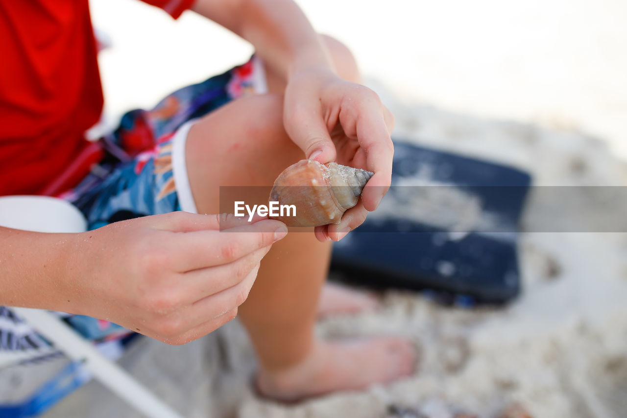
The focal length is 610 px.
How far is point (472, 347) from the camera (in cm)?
79.8
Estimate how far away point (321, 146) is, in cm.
51.1
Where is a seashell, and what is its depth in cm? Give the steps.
Location: (318, 192)
Edge pixels: (271, 201), (372, 174)
Apparent size = √((372 − 271)² + (201 − 174)²) = 105 px
True size ≈ 8.5 cm
Distance from the camera = focal length × true size ÷ apparent size = 610 × 8.5 ÷ 105 = 49.4 cm
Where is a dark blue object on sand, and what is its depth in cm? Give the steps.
Location: (441, 230)
Edge pixels: (331, 261), (521, 207)
Apparent size = √((521 − 331)² + (261 − 207)²) = 198 px
True size ≈ 30.4 cm
Distance from the camera = focal length × true size ÷ apparent size = 610 × 30.4 ÷ 198 = 93.7 cm
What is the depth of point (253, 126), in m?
0.55
